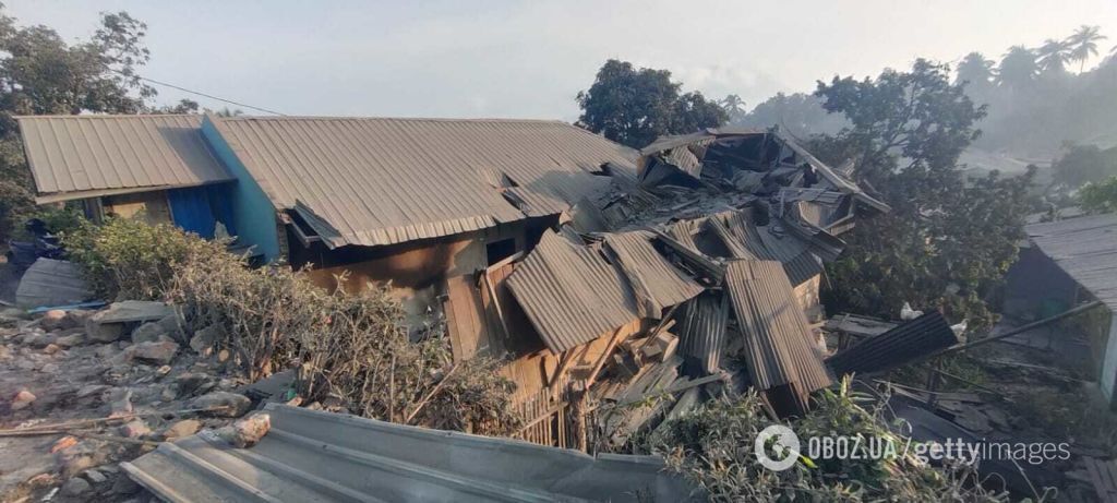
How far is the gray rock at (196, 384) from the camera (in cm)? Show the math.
Edge pixels: (174, 385), (213, 380)
Physical size ≈ 36.2 cm
Size in the image = √((213 - 174)² + (385 - 380)²) = 39 px
Focal length ≈ 500 px
Distance = focal length · physical size / size in the image = 500 · 36.2 / 39 = 464.1 cm
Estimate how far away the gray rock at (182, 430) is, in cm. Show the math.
Edge pixels: (163, 434), (201, 423)
Physical size ≈ 29.5 cm
Size in the image = √((201 - 163)² + (434 - 423)²) = 40 px
Distance = focal length · physical size / size in the image = 500 · 29.5 / 40 = 368.8 cm
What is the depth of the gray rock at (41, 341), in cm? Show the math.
Edge pixels: (22, 341), (55, 340)
Physical size ≈ 38.3 cm
Size in the image = √((55 - 22)² + (341 - 340)²) = 33 px
Distance = focal length · physical size / size in the image = 500 · 38.3 / 33 = 580.3 cm
